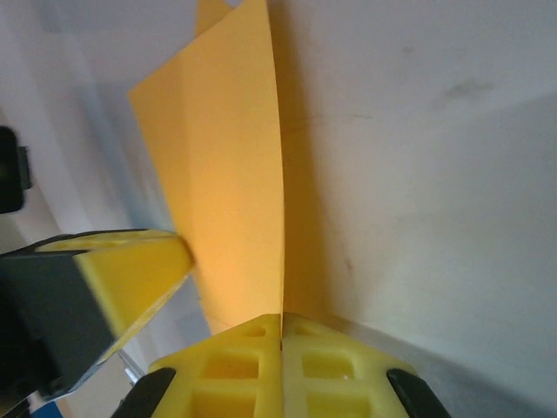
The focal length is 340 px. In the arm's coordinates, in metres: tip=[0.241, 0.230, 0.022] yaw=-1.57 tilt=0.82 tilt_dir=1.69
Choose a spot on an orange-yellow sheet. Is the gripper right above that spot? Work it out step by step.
Orange-yellow sheet: at (205, 109)
Going straight down, the gripper lands at: (310, 309)
Error right in the picture ≈ -0.043 m
Error up in the picture ≈ 0.050 m
Picture right, in the arm's axes = (cos(yaw), sin(yaw)) = (cos(-1.57), sin(-1.57)) = (0.001, -1.000)
Picture up, in the arm's axes = (-sin(yaw), cos(yaw)) = (1.000, 0.001)
Move = error right · picture right + error up · picture up = -0.043 · (0.001, -1.000) + 0.050 · (1.000, 0.001) = (0.050, 0.043) m
Goal = tip + move = (0.241, 0.230) + (0.050, 0.043) = (0.291, 0.273) m
Length of the move = √(0.050² + 0.043²) = 0.066 m
Lined up (within 0.02 m)? 0.066 ≥ 0.02, so no
